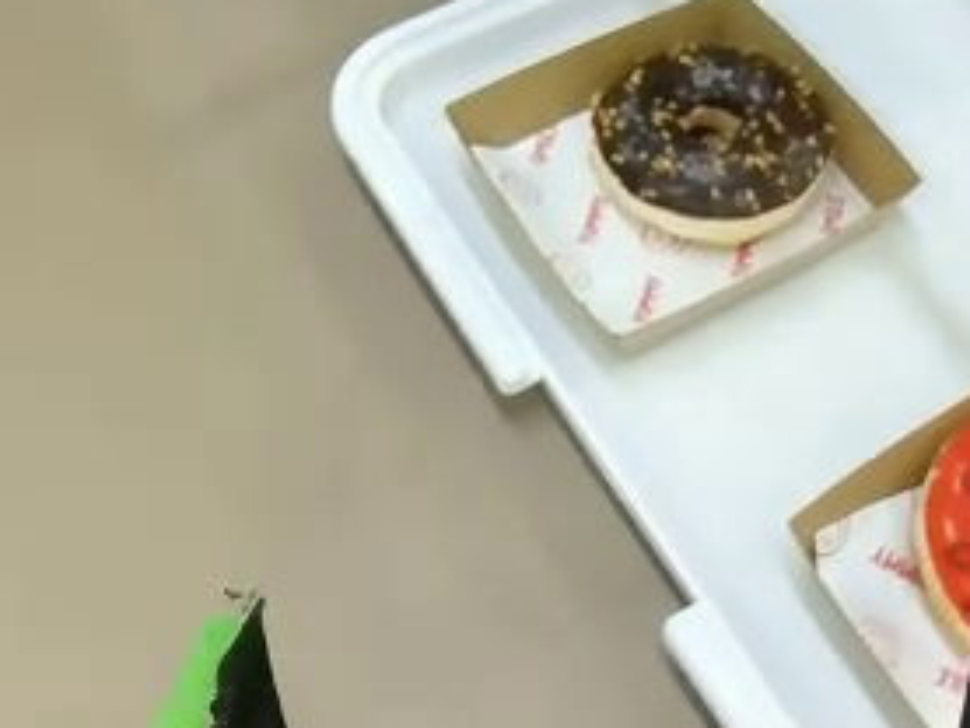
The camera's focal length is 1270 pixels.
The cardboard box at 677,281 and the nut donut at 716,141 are 5.8 cm apart.
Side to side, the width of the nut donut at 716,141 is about 9.3 cm.
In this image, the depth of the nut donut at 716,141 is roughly 49.1 cm.
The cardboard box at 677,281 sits 48.3 cm from the camera.
